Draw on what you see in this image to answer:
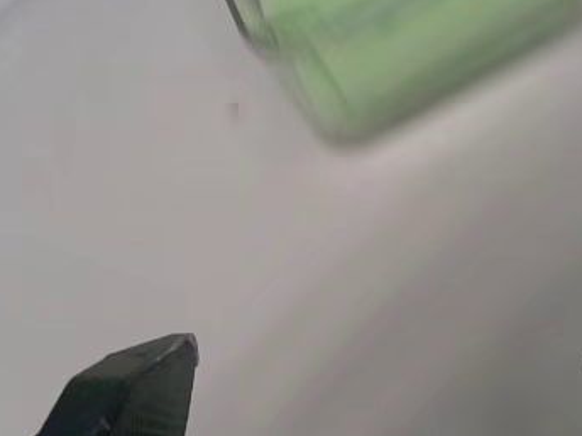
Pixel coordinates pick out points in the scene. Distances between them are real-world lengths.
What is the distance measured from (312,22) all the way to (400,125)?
0.043 meters

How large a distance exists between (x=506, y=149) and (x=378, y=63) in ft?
0.150

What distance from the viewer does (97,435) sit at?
0.217ft

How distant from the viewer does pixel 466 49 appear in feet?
0.646

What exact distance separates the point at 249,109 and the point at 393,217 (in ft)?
0.218

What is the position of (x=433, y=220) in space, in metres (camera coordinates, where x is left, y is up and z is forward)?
(-0.043, -0.001, 0.197)

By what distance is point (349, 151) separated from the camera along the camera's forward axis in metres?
0.216

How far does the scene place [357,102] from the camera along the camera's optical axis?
203 millimetres

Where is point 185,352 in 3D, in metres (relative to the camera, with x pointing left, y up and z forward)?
(0.015, -0.020, 0.097)

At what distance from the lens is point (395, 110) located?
0.672 ft

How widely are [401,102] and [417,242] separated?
4.5 centimetres

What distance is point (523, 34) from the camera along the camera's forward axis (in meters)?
0.197

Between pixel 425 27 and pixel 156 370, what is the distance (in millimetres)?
140

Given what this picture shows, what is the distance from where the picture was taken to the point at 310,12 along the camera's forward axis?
0.626 feet

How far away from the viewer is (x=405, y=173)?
206 millimetres

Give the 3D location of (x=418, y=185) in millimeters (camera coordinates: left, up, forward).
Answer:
(-39, 10, 203)

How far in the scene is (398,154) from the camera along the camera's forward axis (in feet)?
0.687
